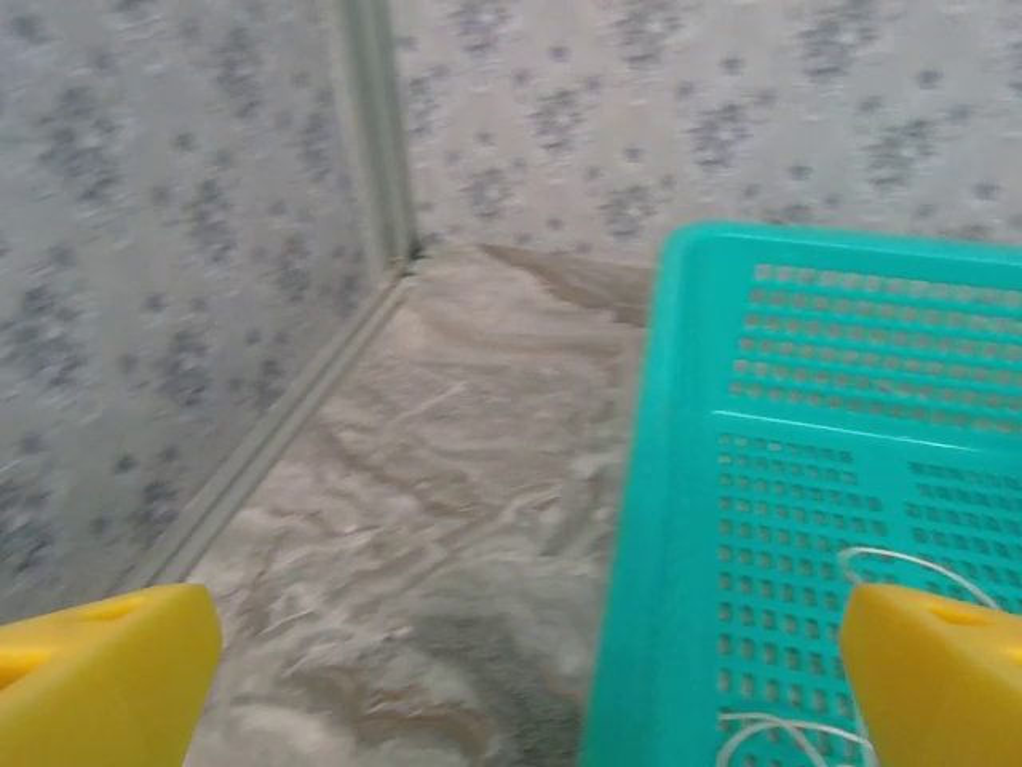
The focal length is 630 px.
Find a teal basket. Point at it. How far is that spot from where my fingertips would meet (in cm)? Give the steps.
Where the fingertips would meet: at (527, 620), depth ≈ 9.3 cm
Teal basket: at (832, 398), depth ≈ 34.5 cm
Forward = object depth - fingertip depth = 34.5 - 9.3 = 25.2 cm
Right of the fingertips ≈ 17.2 cm
Down from the fingertips ≈ -2.7 cm
Total distance = √(forward² + right² + down²) = √(25.2² + 17.2² + (-2.7)²) = 30.6 cm
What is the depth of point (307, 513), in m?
0.315
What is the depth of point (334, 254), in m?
0.490
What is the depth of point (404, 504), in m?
0.319
